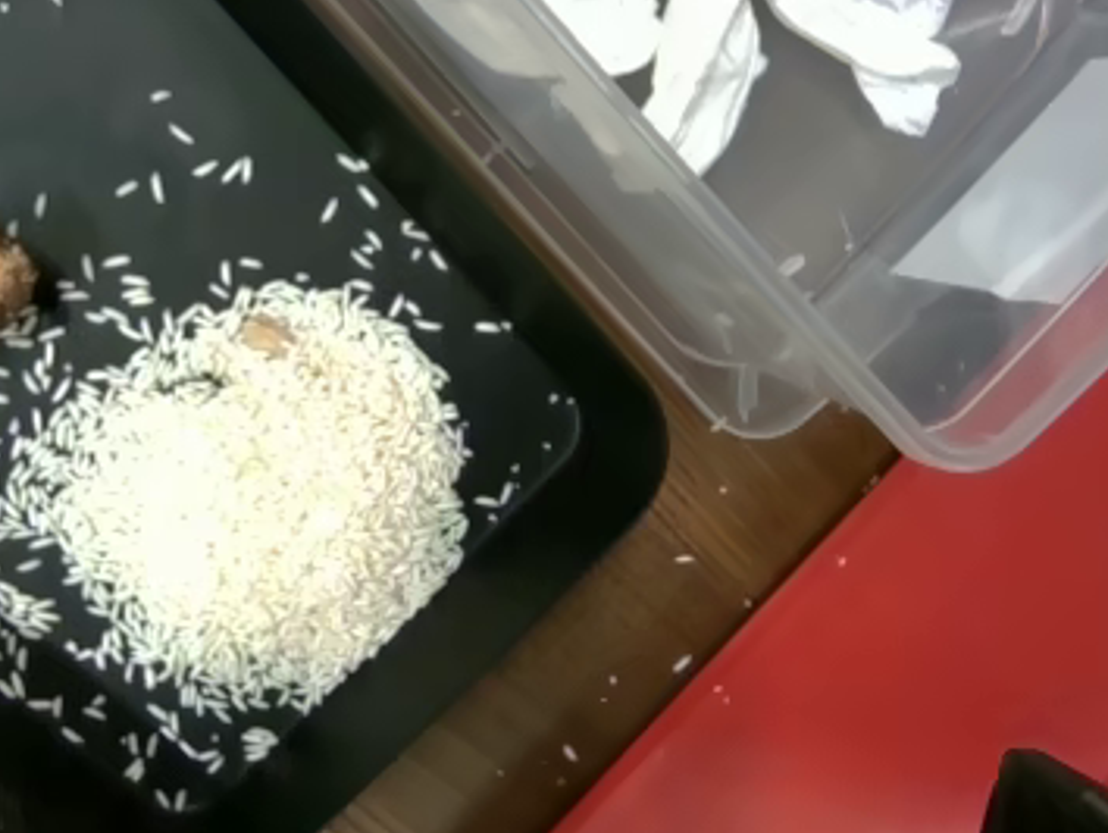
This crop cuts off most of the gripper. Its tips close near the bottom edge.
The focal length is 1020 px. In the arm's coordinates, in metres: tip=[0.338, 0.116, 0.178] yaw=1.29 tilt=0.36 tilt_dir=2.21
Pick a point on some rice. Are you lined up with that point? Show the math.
Rice: at (264, 490)
Spot straight below the gripper: (341, 454)
Offset right in the image ≈ -0.021 m
Offset up in the image ≈ -0.009 m
Image right, in the arm's axes = (cos(yaw), sin(yaw)) = (cos(1.29), sin(1.29)) = (0.277, 0.961)
Image up, in the arm's axes = (-sin(yaw), cos(yaw)) = (-0.961, 0.277)
Move = offset right × image right + offset up × image up = -0.021 × (0.277, 0.961) + (-0.009) × (-0.961, 0.277) = (0.003, -0.023) m
Goal = tip + move = (0.338, 0.116) + (0.003, -0.023) = (0.341, 0.093) m
Length of the move = √(0.003² + (-0.023)²) = 0.023 m
Lined up (within 0.02 m)? 0.023 ≥ 0.02, so no
